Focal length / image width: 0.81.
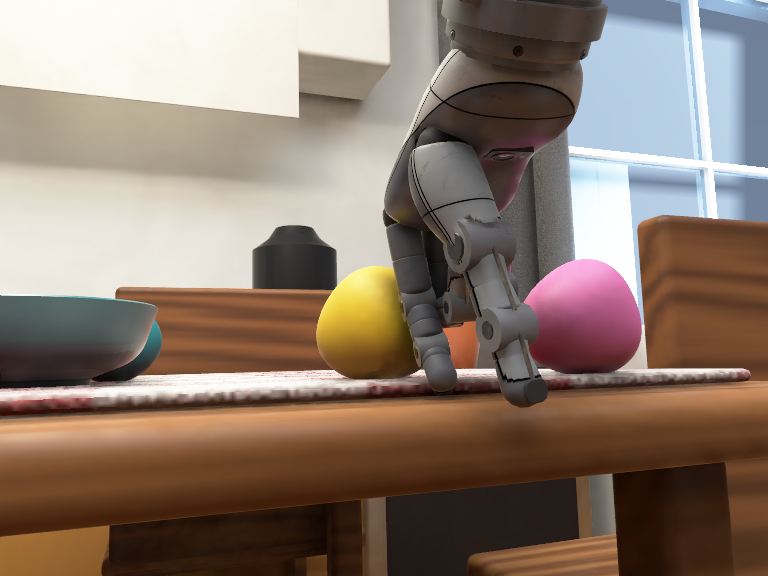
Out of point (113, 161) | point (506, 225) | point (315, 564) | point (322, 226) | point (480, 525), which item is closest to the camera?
point (506, 225)

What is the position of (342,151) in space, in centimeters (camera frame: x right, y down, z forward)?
(-13.6, -44.7, 204.8)

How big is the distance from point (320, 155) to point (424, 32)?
61.7 cm

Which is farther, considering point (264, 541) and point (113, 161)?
point (113, 161)

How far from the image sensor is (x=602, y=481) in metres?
1.800

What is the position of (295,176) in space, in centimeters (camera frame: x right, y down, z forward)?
(-28.0, -35.3, 198.3)

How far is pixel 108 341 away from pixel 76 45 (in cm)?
145.2

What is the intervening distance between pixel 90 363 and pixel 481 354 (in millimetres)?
1326

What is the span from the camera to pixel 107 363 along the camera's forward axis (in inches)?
15.15

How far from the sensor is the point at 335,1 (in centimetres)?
179.5

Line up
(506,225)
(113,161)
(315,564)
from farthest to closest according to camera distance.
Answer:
(113,161) → (315,564) → (506,225)

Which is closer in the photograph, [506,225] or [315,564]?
[506,225]

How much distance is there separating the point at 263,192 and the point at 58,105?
2.016 ft

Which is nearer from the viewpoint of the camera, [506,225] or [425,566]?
[506,225]

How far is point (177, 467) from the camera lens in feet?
0.693

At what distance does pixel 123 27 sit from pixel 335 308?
154.4 centimetres

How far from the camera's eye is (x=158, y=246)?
5.962 ft

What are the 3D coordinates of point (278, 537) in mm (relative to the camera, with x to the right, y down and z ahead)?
(-173, 408, 1024)

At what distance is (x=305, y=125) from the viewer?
6.612 feet

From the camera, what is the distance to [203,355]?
1.018 metres

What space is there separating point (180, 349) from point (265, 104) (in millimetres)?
901

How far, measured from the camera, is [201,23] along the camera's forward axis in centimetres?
165.3

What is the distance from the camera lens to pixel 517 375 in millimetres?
240
